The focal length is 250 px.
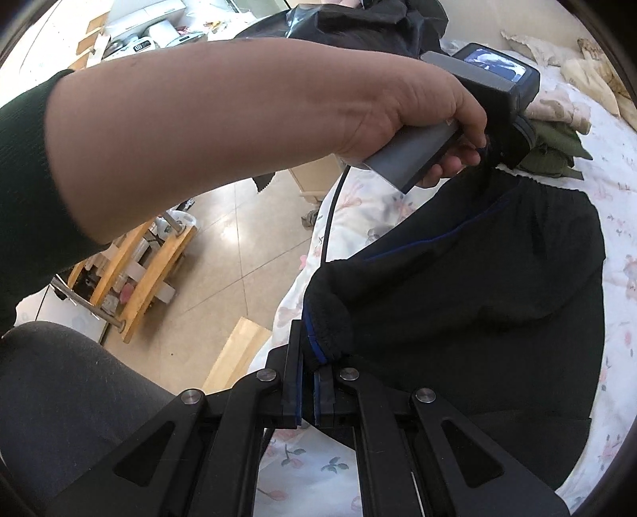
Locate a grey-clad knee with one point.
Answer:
(60, 398)

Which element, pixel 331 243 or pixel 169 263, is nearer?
pixel 331 243

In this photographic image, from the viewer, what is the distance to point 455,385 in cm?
13.8

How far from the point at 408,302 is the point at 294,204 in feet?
3.38

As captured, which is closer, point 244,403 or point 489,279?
point 244,403

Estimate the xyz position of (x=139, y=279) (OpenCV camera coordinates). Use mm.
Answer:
(-998, 92, 1190)

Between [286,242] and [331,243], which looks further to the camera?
[286,242]

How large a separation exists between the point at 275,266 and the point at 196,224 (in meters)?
0.92

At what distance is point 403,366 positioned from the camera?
158mm

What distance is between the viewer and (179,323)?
1044 millimetres

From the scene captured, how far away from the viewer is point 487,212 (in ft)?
0.64

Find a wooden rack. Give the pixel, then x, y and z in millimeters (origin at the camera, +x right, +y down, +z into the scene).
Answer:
[157,284], at (-768, 103, 1061)

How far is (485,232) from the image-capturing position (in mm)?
187

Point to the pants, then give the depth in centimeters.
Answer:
(477, 278), 17.0 centimeters

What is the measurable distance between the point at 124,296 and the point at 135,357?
0.44m

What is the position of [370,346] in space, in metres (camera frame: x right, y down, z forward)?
(0.045, 0.062, 0.171)

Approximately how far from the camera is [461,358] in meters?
0.15

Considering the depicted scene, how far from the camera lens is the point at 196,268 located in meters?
1.23

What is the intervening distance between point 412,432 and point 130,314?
1.37 meters

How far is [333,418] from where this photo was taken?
6.8 cm
